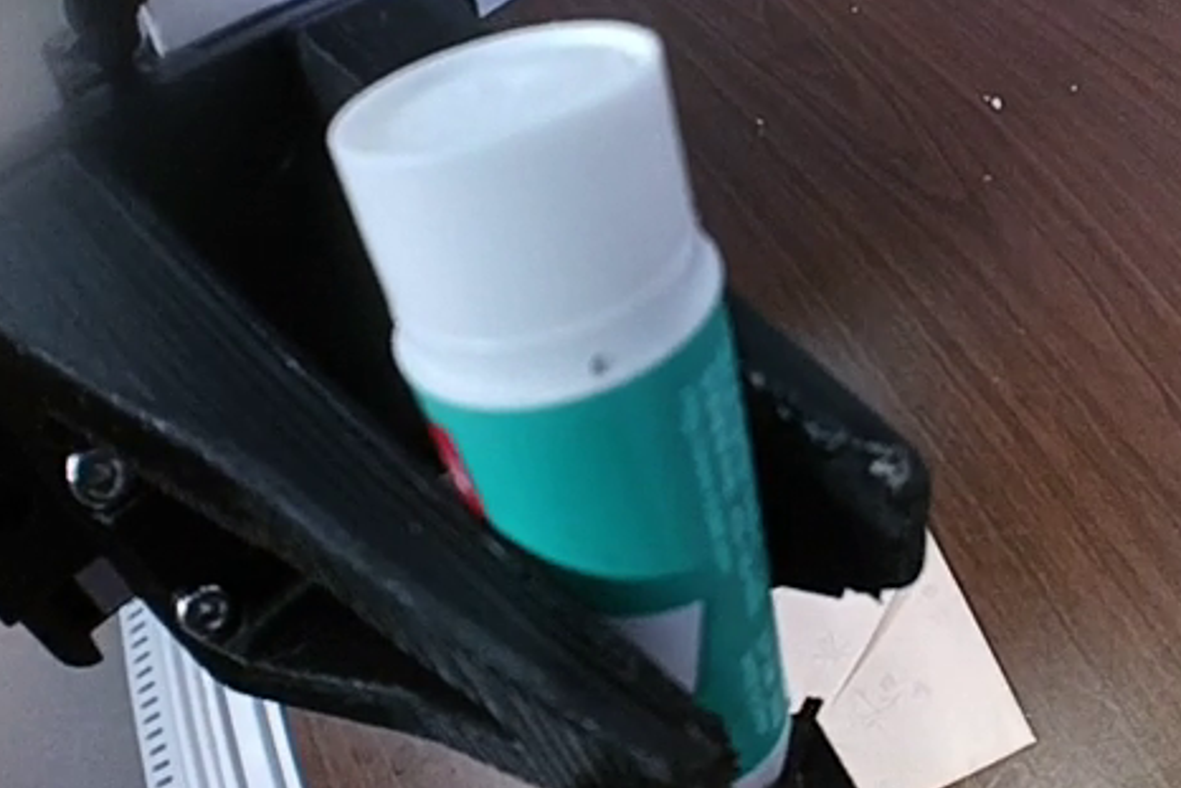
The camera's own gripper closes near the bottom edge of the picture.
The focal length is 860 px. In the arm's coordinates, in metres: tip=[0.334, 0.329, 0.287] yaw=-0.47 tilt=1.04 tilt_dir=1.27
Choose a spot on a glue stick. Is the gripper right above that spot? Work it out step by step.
Glue stick: pixel (510, 168)
Spot straight below the gripper: (698, 756)
Offset right in the image ≈ 0.016 m, after correcting for the viewing angle (in raw pixels, the point is left of the landing spot)
Offset up in the image ≈ 0.018 m
Image right, in the arm's axes = (cos(yaw), sin(yaw)) = (cos(-0.47), sin(-0.47)) = (0.892, -0.453)
Image up, in the arm's axes = (-sin(yaw), cos(yaw)) = (0.453, 0.892)
Move = offset right × image right + offset up × image up = 0.016 × (0.892, -0.453) + 0.018 × (0.453, 0.892) = (0.022, 0.009) m
New position = tip + move = (0.334, 0.329) + (0.022, 0.009) = (0.356, 0.338) m
Length of the move = √(0.022² + 0.009²) = 0.024 m
Lined up (within 0.02 m)? 0.024 ≥ 0.02, so no
